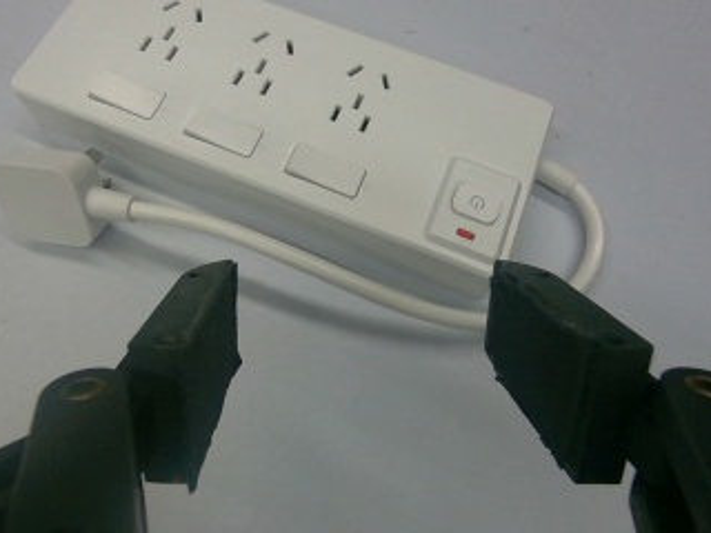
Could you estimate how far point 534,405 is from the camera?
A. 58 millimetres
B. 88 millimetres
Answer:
B
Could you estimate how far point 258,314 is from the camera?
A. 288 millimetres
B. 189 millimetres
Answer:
B
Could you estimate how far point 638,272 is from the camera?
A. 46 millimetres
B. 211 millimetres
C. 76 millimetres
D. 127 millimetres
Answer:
B
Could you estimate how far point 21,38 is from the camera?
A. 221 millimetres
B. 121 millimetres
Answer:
A
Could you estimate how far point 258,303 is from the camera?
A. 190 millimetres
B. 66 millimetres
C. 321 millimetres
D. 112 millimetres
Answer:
A
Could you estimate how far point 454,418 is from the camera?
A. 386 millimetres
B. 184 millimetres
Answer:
B
